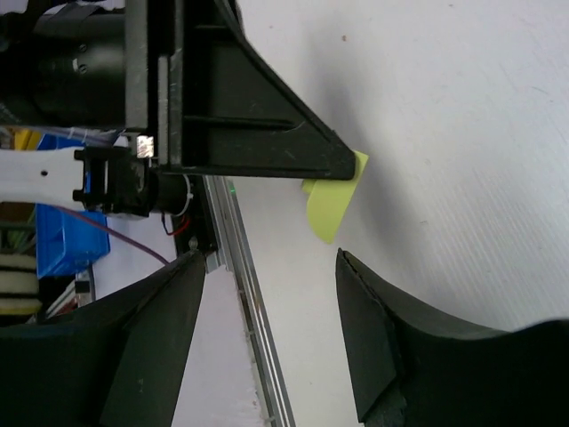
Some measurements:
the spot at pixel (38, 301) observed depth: 1661 mm
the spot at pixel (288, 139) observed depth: 158 mm
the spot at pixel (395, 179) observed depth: 296 mm
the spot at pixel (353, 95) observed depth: 331 mm
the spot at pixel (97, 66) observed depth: 156 mm
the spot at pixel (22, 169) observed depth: 363 mm
